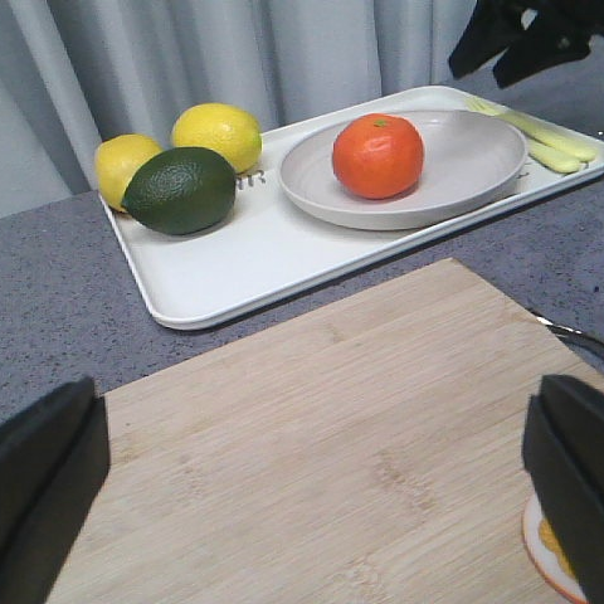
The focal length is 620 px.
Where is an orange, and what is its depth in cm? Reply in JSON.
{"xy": [379, 151], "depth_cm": 45.1}
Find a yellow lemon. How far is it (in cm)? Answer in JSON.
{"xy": [225, 128], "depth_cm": 52.5}
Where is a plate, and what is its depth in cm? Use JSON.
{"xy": [477, 154], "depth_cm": 52.9}
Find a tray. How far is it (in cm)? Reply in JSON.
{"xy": [272, 251], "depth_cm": 44.8}
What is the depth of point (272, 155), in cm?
59.6
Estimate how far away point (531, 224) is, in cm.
43.7
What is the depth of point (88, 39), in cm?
57.0
